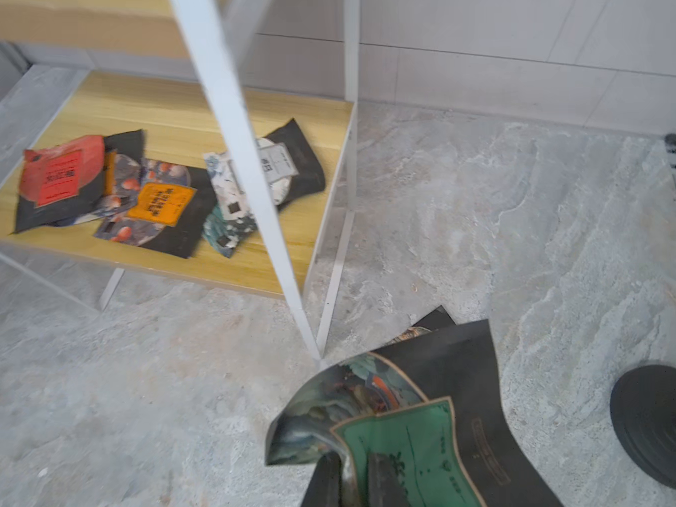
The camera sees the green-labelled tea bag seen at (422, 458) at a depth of 3.8in.
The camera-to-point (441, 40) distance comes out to 19.8in.
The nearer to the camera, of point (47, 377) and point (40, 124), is point (47, 377).
